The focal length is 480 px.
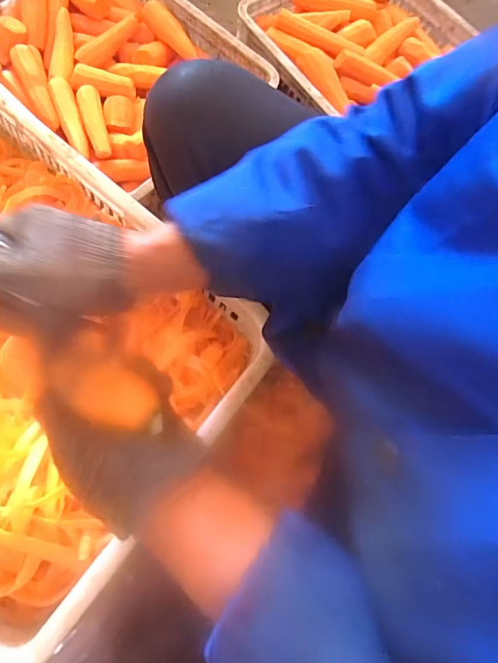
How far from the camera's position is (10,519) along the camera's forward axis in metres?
0.520

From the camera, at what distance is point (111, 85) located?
67.8cm

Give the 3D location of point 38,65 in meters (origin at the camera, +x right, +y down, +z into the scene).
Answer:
(-0.351, -0.442, 0.672)

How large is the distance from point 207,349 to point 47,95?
458mm

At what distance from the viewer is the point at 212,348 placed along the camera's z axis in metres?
0.603

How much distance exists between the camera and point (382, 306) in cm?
30.1

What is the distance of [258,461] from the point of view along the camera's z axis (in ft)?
2.572

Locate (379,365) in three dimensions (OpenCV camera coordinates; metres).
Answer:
(0.074, 0.011, 0.312)

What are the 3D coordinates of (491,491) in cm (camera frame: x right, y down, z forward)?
(9.7, 5.7, 23.8)

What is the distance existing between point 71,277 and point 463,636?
0.852ft

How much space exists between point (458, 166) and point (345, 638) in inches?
10.11

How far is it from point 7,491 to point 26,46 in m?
0.639

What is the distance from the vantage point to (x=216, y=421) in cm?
52.5

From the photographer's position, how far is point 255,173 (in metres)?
0.353

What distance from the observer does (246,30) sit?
710 millimetres

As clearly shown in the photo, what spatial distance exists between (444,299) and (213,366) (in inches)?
14.21

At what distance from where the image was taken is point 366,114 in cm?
34.6

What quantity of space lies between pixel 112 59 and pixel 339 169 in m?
0.631
